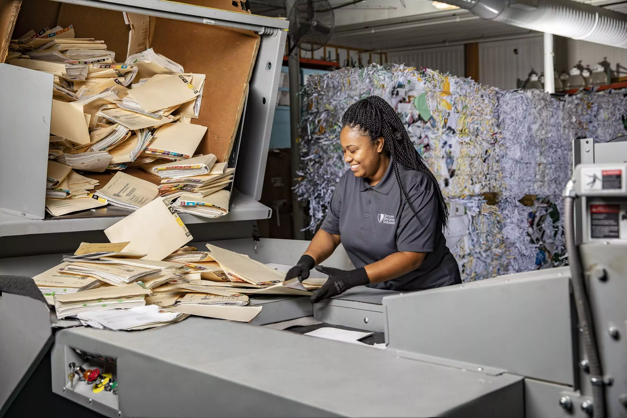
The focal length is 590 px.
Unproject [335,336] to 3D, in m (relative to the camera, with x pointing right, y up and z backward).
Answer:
(0.07, -0.40, -1.83)

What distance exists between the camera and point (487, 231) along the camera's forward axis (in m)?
5.22

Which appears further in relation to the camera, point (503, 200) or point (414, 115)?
point (503, 200)

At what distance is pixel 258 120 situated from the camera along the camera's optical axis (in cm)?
305

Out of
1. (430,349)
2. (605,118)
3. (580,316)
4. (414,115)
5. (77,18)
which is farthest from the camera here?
(605,118)

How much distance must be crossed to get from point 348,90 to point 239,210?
1.87 m

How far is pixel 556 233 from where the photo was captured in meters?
6.16

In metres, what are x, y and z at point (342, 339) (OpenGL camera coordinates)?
(0.09, -0.40, -1.79)

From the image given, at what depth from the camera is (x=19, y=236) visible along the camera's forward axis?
2297 millimetres

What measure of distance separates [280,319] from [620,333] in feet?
3.90

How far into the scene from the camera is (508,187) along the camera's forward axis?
5719mm

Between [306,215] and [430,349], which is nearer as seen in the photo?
[430,349]

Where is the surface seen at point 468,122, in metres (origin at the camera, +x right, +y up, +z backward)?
(1.32, 0.73, -5.00)

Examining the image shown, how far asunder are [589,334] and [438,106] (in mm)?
3719

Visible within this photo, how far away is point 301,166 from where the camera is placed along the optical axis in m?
4.80

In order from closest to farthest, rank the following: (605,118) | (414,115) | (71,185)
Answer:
(71,185), (414,115), (605,118)

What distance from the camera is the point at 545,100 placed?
6117 millimetres

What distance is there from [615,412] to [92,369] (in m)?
1.36

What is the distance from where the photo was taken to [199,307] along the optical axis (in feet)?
6.03

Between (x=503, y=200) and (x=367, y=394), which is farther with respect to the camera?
(x=503, y=200)

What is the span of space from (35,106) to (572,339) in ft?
6.46

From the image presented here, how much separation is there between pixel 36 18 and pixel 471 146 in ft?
11.4

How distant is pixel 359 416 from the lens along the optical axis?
1019 millimetres
